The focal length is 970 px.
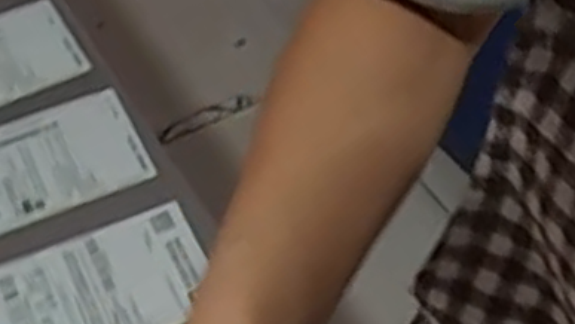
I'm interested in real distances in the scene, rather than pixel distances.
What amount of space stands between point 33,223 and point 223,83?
3.941ft

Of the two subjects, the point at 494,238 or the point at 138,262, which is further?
the point at 138,262

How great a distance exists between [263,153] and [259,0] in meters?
1.488

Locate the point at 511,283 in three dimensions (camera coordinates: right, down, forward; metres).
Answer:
(0.062, 0.034, 0.278)

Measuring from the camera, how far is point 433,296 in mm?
292

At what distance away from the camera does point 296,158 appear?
36.1 centimetres

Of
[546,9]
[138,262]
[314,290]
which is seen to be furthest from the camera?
[138,262]

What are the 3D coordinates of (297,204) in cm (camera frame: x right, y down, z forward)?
(0.4, 1.5, 34.9)

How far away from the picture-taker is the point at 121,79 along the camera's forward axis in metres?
1.695

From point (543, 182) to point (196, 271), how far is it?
34.5 centimetres

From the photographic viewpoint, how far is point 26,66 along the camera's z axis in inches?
24.83

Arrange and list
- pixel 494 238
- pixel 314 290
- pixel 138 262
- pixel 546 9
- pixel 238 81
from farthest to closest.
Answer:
pixel 238 81
pixel 138 262
pixel 314 290
pixel 494 238
pixel 546 9

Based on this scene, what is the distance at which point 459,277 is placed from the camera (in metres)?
0.283

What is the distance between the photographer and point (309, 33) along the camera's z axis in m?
0.405

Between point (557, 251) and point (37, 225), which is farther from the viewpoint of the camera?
point (37, 225)

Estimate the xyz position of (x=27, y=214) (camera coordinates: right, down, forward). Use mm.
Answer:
(-155, 32, 569)

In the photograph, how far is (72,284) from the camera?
21.39 inches

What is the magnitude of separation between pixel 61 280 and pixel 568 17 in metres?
0.387

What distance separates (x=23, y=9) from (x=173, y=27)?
1.094 metres

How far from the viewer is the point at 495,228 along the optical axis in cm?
27.3

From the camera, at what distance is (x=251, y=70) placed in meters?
1.763

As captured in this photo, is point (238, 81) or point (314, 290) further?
point (238, 81)

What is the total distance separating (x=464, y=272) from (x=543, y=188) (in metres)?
0.049
